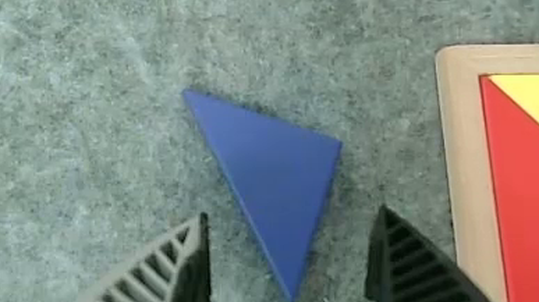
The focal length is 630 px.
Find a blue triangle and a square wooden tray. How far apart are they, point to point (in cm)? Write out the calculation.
Blue triangle: pixel (268, 181), depth ≈ 17.4 cm
Square wooden tray: pixel (458, 166), depth ≈ 18.8 cm
Difference across the image ≈ 5.7 cm
Depth difference = 18.8 - 17.4 = 1.4 cm
Straight-line distance = √(difference across the image² + depth difference²) = √(5.7² + 1.4²) = 5.9 cm
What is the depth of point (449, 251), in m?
0.188
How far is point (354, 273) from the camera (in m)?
0.182
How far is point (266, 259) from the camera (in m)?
0.175
